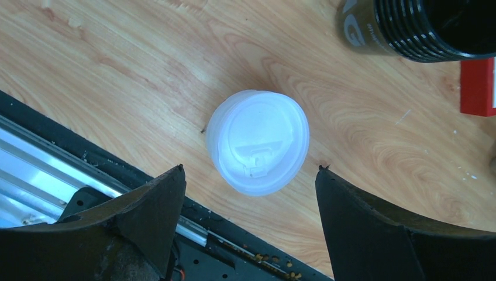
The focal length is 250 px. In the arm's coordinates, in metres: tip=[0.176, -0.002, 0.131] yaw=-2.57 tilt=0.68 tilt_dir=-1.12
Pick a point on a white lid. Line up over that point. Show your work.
White lid: at (257, 129)
Spot straight below the gripper: (242, 144)
Offset right in the picture: about 0.014 m
Offset up in the picture: about 0.013 m
Picture right, in the arm's axes = (cos(yaw), sin(yaw)) = (cos(-2.57), sin(-2.57)) = (-0.841, -0.541)
Picture up, in the arm's axes = (-sin(yaw), cos(yaw)) = (0.541, -0.841)
Move = offset right * picture right + offset up * picture up = 0.014 * (-0.841, -0.541) + 0.013 * (0.541, -0.841) = (-0.005, -0.019) m
New position = tip + move = (0.176, -0.002) + (-0.005, -0.019) = (0.171, -0.021) m
Distance to move = sqrt((-0.005)^2 + (-0.019)^2) = 0.01965 m
Lined up to begin with (within 0.02 m)? 0.01965 < 0.02, so yes
